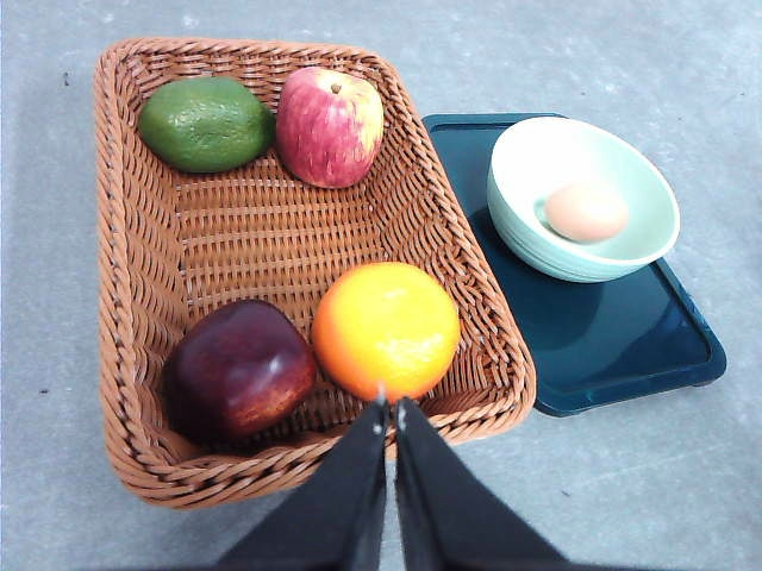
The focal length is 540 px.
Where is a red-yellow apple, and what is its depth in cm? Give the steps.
Pixel: (330, 125)
Edge pixels: (315, 186), (340, 73)
Span in the image = √((340 − 315)² + (186 − 73)²) = 116 px
Physical span ≈ 7.5 cm
Distance from the camera = focal length × physical span / span in the image = 540 × 7.5 / 116 = 34.9 cm
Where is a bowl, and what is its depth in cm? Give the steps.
Pixel: (619, 244)
Edge pixels: (487, 189), (678, 213)
Span in the image = √((678 − 487)² + (213 − 189)²) = 193 px
Physical span ≈ 13.8 cm
Distance from the camera = focal length × physical span / span in the image = 540 × 13.8 / 193 = 38.6 cm
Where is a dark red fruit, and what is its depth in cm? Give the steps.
Pixel: (237, 369)
Edge pixels: (169, 423), (296, 328)
Span in the image = √((296 − 169)² + (423 − 328)²) = 159 px
Physical span ≈ 7.0 cm
Distance from the camera = focal length × physical span / span in the image = 540 × 7.0 / 159 = 23.8 cm
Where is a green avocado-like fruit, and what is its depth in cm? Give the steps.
Pixel: (204, 123)
Edge pixels: (206, 76), (206, 173)
Span in the image = 173 − 76 = 97 px
Physical span ≈ 5.9 cm
Distance from the camera = focal length × physical span / span in the image = 540 × 5.9 / 97 = 32.8 cm
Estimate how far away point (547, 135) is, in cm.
41.5
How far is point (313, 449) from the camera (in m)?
0.23
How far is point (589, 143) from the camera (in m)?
0.42
